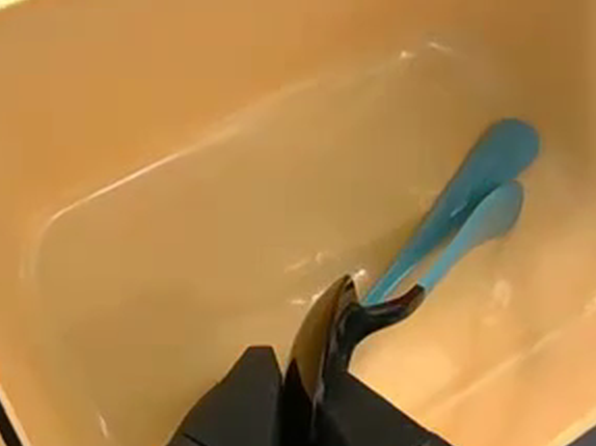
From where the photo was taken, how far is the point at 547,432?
0.17 m

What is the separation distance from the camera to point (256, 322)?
19.8 cm

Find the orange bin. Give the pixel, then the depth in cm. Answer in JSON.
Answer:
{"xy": [175, 67], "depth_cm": 17.6}

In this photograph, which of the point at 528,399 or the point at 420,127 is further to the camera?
the point at 420,127

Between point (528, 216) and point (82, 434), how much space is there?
157 millimetres

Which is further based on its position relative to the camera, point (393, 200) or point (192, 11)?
point (393, 200)

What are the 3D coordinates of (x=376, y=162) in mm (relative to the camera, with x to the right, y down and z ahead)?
(25, -19, 224)

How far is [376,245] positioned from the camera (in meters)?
0.21

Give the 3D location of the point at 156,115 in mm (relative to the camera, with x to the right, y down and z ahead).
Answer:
(-41, -31, 191)

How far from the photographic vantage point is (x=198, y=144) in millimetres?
209

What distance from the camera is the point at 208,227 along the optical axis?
0.20 metres

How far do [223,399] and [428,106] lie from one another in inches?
6.74

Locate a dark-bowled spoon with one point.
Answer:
(318, 341)

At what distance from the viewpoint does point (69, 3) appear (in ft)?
0.45

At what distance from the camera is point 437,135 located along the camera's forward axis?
0.23m

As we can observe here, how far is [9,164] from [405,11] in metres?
0.13

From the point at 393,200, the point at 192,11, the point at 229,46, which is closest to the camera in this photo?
the point at 192,11

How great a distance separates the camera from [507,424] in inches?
7.70

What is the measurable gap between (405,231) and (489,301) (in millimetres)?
34
